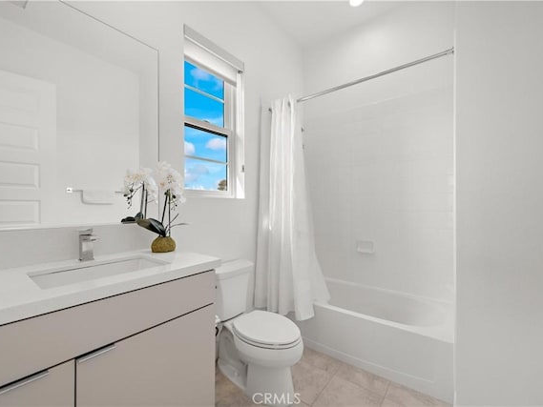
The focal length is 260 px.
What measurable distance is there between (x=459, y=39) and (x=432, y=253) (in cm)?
195

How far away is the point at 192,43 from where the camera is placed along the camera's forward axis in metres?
1.76

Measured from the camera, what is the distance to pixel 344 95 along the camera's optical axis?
2578mm

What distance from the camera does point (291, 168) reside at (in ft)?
6.56

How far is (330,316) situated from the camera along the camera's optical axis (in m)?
1.91

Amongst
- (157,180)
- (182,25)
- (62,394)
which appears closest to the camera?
(62,394)

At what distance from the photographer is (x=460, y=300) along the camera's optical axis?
1.89 ft

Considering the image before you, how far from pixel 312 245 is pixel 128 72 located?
5.51 ft

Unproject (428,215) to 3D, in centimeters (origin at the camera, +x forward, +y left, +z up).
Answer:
(213, -133, -11)

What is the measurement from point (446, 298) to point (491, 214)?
1.89m

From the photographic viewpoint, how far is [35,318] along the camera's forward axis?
689mm

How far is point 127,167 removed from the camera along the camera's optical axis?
1.40 m

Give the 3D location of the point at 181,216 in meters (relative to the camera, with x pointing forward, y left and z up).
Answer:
(1.62, 0.56, -0.08)

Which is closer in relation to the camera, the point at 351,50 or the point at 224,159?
the point at 224,159

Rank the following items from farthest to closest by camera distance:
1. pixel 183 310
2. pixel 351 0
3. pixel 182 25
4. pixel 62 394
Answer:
1. pixel 351 0
2. pixel 182 25
3. pixel 183 310
4. pixel 62 394

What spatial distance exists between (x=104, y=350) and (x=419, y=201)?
7.55ft

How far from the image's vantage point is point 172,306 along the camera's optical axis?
101 centimetres

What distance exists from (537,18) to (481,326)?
648mm

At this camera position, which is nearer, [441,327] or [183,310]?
[183,310]

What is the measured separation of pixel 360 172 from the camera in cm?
249

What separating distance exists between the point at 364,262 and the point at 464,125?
2077mm

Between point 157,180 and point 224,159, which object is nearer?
point 157,180

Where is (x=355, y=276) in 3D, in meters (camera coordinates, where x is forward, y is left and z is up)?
(2.49, -0.82, -0.72)
